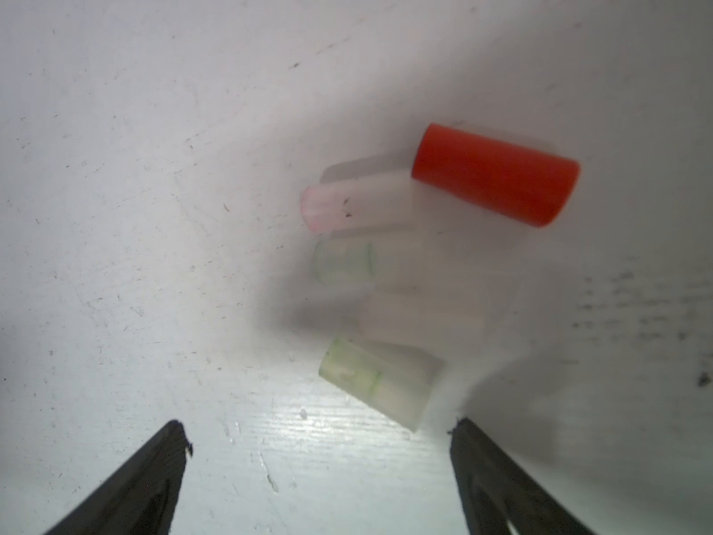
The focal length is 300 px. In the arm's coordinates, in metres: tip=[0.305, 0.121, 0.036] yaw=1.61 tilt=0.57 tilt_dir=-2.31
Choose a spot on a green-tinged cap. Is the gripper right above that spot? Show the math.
Green-tinged cap: pixel (356, 264)
Spot straight below the gripper: (343, 396)
Error right in the picture ≈ 0.006 m
Error up in the picture ≈ 0.049 m
Picture right, in the arm's axes = (cos(yaw), sin(yaw)) = (cos(1.61), sin(1.61)) = (-0.039, 0.999)
Picture up, in the arm's axes = (-sin(yaw), cos(yaw)) = (-0.999, -0.039)
Move = error right × picture right + error up × picture up = 0.006 × (-0.039, 0.999) + 0.049 × (-0.999, -0.039) = (-0.049, 0.004) m
Target = tip + move = (0.305, 0.121) + (-0.049, 0.004) = (0.256, 0.125) m
Length of the move = √((-0.049)² + 0.004²) = 0.049 m
Lined up (within 0.02 m)? 0.049 ≥ 0.02, so no
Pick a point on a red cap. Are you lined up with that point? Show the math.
Red cap: pixel (495, 174)
Spot straight below the gripper: (343, 396)
Error right in the picture ≈ 0.048 m
Error up in the picture ≈ 0.073 m
Picture right, in the arm's axes = (cos(yaw), sin(yaw)) = (cos(1.61), sin(1.61)) = (-0.039, 0.999)
Picture up, in the arm's axes = (-sin(yaw), cos(yaw)) = (-0.999, -0.039)
Move = error right × picture right + error up × picture up = 0.048 × (-0.039, 0.999) + 0.073 × (-0.999, -0.039) = (-0.075, 0.045) m
Target = tip + move = (0.305, 0.121) + (-0.075, 0.045) = (0.230, 0.166) m
Length of the move = √((-0.075)² + 0.045²) = 0.087 m
Lined up (within 0.02 m)? 0.087 ≥ 0.02, so no
